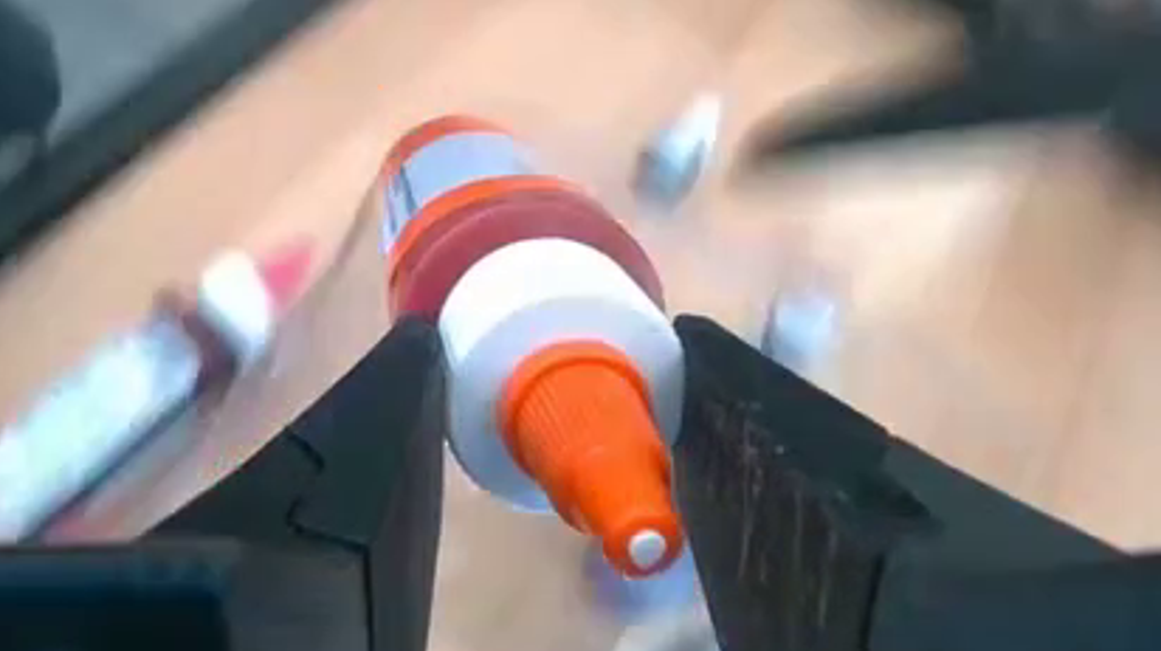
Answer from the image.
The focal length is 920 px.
**Question:** Along the viewing direction, how far away is the nozzle at [576, 424]? Roughly is fine. Tell me briefly.
**Answer:** Estimated at 9 cm.

**Question:** Does the width of the nozzle at [576, 424] exceed 3 cm?
**Answer:** no

